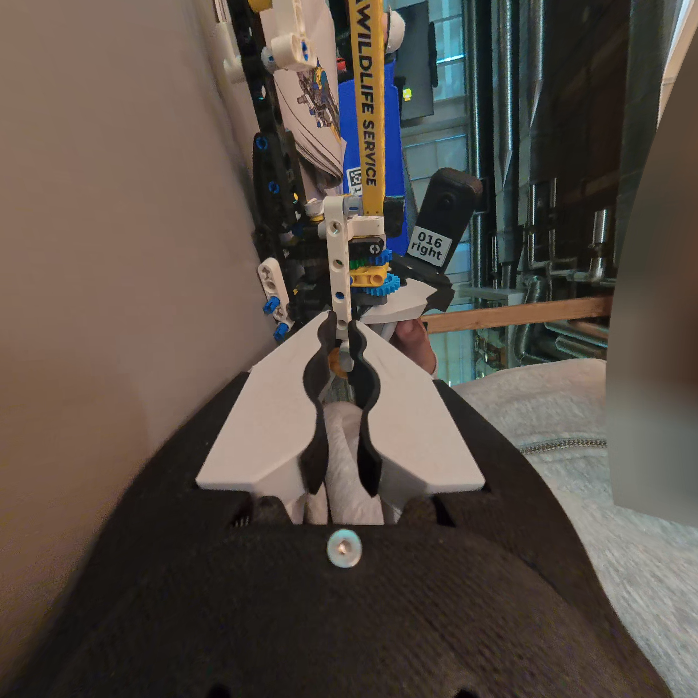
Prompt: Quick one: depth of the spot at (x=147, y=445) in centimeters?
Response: 7.1

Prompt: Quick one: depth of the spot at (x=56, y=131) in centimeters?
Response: 5.7

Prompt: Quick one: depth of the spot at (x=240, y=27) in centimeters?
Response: 10.8

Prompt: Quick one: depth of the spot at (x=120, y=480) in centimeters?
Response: 6.4

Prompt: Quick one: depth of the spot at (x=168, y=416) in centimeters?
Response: 7.9

